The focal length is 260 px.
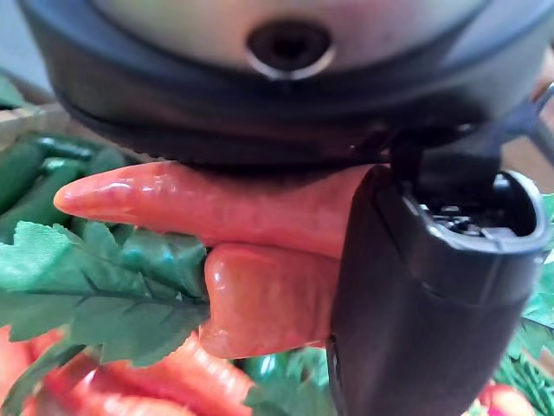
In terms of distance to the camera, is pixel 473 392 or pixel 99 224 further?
pixel 99 224

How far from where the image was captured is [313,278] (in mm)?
86

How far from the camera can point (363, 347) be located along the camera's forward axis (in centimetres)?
6.9

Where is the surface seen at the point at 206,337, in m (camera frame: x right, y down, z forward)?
(-0.028, 0.039, 0.088)

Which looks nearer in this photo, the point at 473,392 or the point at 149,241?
the point at 473,392

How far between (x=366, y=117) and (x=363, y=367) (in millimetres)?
62

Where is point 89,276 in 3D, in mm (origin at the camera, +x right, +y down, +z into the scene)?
(-65, 18, 85)

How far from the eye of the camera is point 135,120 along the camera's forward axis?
0.184 feet

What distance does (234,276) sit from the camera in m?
0.083

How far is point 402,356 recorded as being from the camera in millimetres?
60

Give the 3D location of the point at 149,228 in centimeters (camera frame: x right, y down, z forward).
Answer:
(-4.6, 0.2, 8.6)

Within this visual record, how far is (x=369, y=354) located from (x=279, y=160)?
0.183 ft

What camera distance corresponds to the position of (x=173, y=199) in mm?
81

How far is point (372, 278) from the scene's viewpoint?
0.209 ft

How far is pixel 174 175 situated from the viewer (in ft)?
0.268

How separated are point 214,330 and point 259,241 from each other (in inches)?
1.34

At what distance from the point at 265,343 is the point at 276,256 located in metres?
0.030

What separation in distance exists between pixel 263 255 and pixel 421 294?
0.155ft

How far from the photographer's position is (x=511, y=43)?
0.143 feet

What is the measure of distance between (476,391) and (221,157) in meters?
0.087
